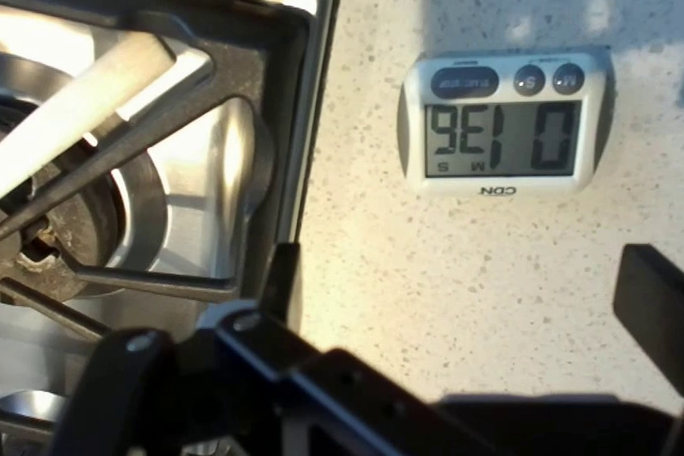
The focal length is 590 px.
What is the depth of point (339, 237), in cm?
29.2
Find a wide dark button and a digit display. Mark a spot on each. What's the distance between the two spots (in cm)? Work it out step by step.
Wide dark button: at (465, 82), depth ≈ 23.1 cm
Digit display: at (501, 140), depth ≈ 23.9 cm
Gap across the image ≈ 2.7 cm
Depth gap = 23.9 − 23.1 = 0.8 cm
Total distance = √(gap across the image² + depth gap²) = √(2.7² + 0.8²) = 2.8 cm
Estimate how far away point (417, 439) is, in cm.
7.7
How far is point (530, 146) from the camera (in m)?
0.239
